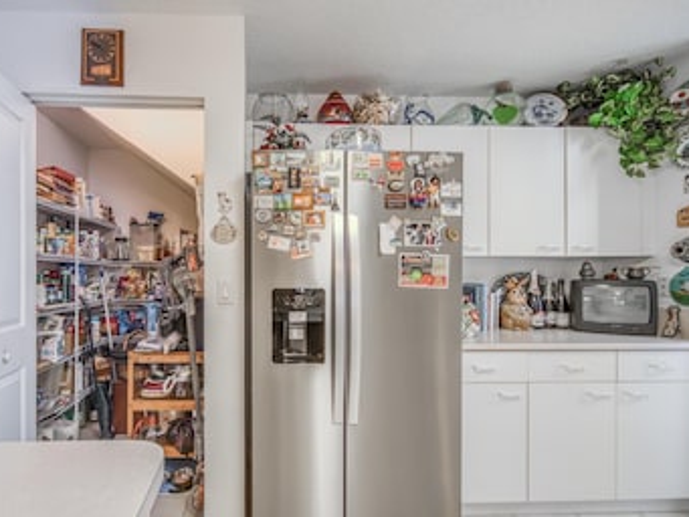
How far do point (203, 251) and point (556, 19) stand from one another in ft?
6.06

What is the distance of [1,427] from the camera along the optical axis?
1646mm

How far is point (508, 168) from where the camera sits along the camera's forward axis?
2.77 metres

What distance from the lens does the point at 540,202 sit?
2798 millimetres

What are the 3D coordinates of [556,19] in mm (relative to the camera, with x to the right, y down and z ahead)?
(899, -1041, 2181)

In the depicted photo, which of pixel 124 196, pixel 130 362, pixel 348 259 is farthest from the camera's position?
pixel 124 196

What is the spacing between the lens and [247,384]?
2.13 m

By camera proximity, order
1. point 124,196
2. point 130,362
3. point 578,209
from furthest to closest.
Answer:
point 124,196 > point 578,209 > point 130,362

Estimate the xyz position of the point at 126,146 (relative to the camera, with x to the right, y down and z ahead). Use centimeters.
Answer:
(-183, -93, 376)

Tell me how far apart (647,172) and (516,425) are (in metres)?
1.58

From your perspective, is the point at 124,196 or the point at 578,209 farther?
the point at 124,196

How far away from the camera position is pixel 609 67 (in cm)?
274

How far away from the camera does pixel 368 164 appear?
2.01 metres

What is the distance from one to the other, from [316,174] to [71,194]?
175 centimetres

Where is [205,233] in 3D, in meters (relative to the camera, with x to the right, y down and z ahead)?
(-0.63, -0.11, 2.05)

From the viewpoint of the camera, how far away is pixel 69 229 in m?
2.88

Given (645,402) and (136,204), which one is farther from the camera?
(136,204)

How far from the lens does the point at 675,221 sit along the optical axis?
2706mm

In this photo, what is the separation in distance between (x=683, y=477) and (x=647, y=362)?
60cm

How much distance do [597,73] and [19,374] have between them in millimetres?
3245

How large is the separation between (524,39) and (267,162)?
4.48 feet

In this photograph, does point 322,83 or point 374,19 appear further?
point 322,83

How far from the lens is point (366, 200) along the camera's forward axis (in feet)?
6.59
